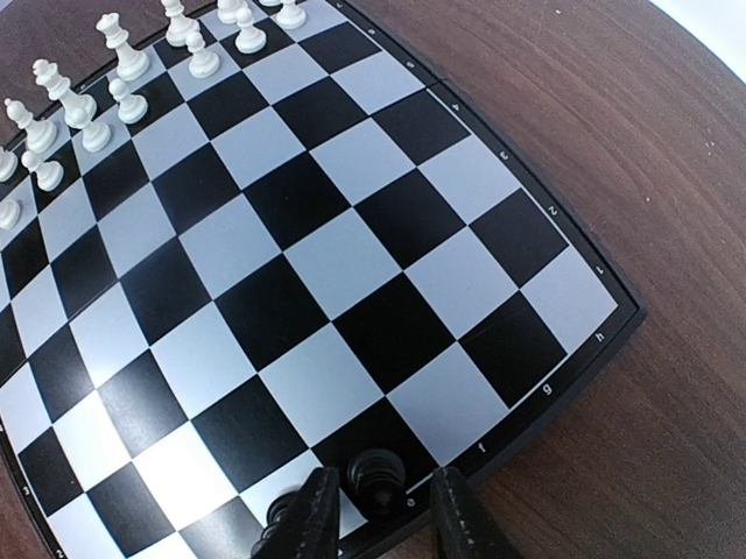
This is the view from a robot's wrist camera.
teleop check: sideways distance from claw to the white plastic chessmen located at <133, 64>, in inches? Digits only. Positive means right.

-5.2

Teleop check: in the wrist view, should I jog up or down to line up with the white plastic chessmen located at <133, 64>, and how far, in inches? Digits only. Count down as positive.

-4.9

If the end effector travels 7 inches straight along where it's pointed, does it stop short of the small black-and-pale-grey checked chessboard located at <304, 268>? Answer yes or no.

no

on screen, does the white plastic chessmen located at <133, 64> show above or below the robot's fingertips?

above

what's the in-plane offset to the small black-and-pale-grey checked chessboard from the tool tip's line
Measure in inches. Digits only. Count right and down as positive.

-1.1, -1.3

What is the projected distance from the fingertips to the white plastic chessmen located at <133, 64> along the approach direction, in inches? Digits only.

5.1

